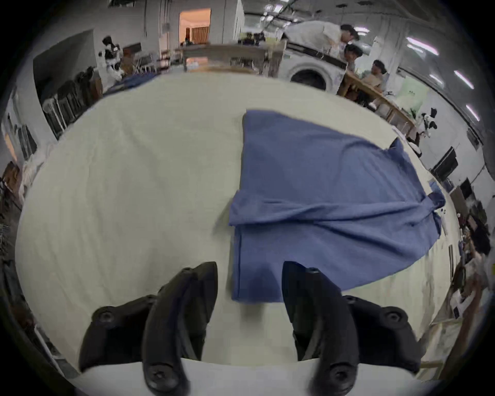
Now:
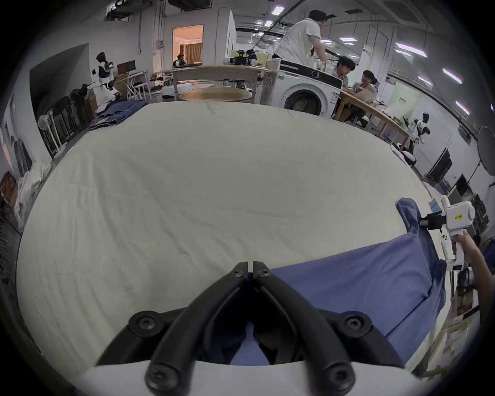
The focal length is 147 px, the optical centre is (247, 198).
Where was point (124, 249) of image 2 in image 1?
[145, 154]
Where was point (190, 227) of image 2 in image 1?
[207, 136]
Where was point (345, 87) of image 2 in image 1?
[352, 71]
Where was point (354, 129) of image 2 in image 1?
[356, 106]
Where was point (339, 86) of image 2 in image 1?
[343, 68]
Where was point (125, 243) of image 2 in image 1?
[147, 150]
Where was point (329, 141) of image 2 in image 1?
[329, 106]
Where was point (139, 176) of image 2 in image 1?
[162, 113]
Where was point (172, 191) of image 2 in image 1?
[192, 119]
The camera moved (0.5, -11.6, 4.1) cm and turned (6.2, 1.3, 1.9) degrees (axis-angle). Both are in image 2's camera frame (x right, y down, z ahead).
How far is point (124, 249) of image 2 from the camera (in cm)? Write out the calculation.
In image 1: (145, 154)
Lens distortion: too large to triangulate
Estimated depth ≈ 15.2 cm
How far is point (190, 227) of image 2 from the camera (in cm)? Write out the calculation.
In image 1: (207, 136)
Lens distortion: too large to triangulate
Estimated depth ≈ 19.3 cm
